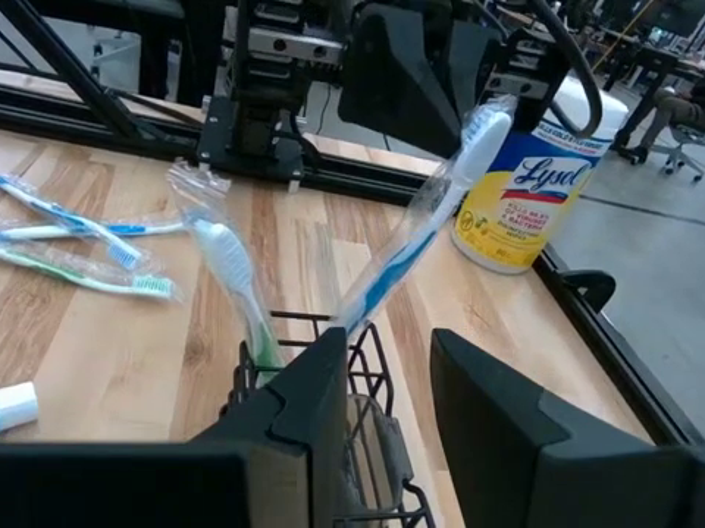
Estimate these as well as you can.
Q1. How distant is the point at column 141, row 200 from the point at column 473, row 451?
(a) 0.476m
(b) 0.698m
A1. a

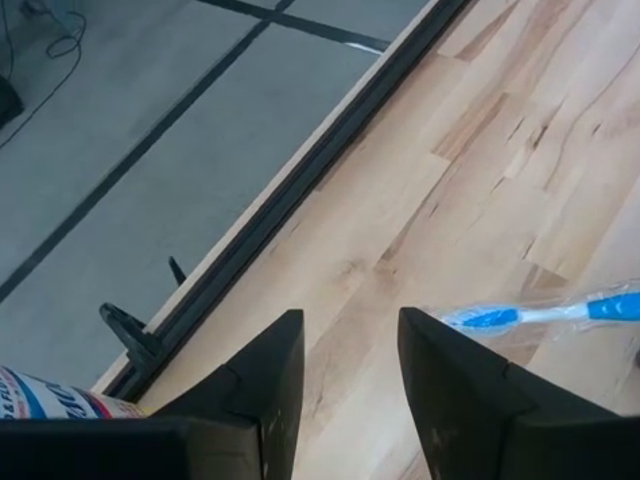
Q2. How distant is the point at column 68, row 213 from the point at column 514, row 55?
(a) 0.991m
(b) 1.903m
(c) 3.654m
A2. b

